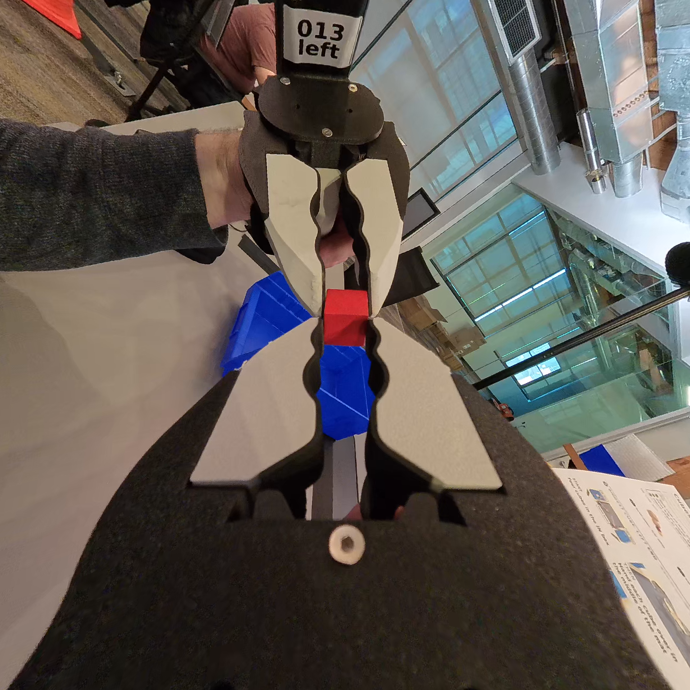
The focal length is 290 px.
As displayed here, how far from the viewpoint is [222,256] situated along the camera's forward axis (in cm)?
59.8

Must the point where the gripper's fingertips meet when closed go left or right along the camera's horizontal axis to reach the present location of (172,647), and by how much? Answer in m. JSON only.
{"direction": "left", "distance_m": 0.024}

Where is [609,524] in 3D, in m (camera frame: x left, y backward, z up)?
(-0.307, -0.336, -0.209)

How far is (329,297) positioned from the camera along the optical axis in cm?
14.0

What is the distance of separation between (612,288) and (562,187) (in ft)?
5.664

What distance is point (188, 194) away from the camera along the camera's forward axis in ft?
0.780

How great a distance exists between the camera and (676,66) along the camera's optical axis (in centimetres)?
189.1

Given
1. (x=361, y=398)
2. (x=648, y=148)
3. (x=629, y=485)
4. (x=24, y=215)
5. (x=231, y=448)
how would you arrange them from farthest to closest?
(x=648, y=148), (x=361, y=398), (x=629, y=485), (x=24, y=215), (x=231, y=448)

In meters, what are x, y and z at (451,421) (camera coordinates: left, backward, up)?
(-0.028, -0.077, -0.020)

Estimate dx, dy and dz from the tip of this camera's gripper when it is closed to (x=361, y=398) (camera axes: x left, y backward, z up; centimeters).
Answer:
(-3.4, -46.1, -12.2)

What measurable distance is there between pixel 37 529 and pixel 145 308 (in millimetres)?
261

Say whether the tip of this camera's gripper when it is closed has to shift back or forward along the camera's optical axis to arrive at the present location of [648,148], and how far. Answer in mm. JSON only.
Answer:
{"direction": "forward", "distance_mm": 2793}

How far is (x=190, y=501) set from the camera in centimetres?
5.8

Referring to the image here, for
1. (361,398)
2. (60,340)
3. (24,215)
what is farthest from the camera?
(361,398)

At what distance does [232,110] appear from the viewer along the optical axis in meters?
1.246

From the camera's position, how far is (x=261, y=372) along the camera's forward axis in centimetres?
9.2

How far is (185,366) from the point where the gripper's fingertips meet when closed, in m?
0.340

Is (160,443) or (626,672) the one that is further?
(160,443)

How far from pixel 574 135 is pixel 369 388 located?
5.566 metres

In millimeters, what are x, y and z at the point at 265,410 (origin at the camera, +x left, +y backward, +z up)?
(22, -79, -18)

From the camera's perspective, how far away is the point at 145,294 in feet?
1.340

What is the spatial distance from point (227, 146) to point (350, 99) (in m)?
0.113

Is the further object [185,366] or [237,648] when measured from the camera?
[185,366]

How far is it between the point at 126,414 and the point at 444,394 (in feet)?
1.167

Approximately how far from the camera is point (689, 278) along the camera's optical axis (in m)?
1.344

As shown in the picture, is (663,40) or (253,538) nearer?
(253,538)

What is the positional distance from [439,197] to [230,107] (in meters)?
4.544
